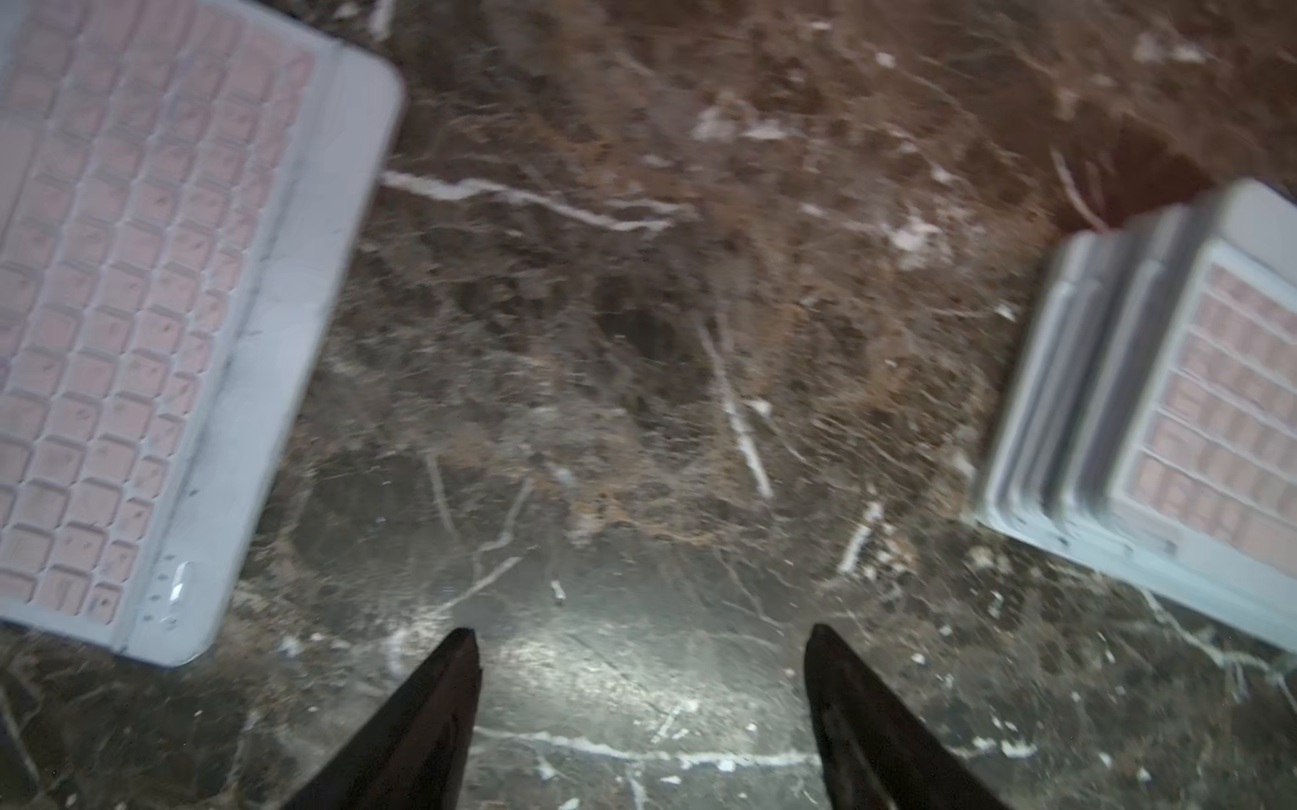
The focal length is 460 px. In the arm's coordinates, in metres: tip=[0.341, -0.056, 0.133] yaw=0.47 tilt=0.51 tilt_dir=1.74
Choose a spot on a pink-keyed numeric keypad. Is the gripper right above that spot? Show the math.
Pink-keyed numeric keypad: at (150, 94)
Where the gripper would land: (596, 511)
Error right in the image ≈ -0.180 m
Error up in the image ≈ 0.167 m
Image right, in the arm's axes = (cos(yaw), sin(yaw)) = (cos(0.47), sin(0.47)) = (0.892, 0.453)
Image up, in the arm's axes = (-sin(yaw), cos(yaw)) = (-0.453, 0.892)
Move = error right × image right + error up × image up = -0.180 × (0.892, 0.453) + 0.167 × (-0.453, 0.892) = (-0.236, 0.067) m
Target = tip + move = (0.341, -0.056) + (-0.236, 0.067) = (0.105, 0.011) m
Length of the move = √((-0.236)² + 0.067²) = 0.245 m
Lined up (within 0.02 m)? 0.245 ≥ 0.02, so no
